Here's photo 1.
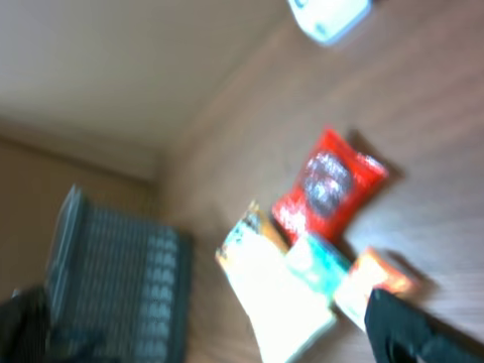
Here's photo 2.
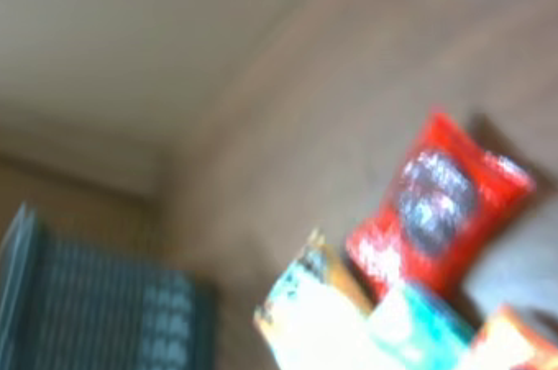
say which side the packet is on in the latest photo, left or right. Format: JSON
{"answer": "right"}

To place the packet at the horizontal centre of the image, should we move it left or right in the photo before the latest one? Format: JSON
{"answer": "left"}

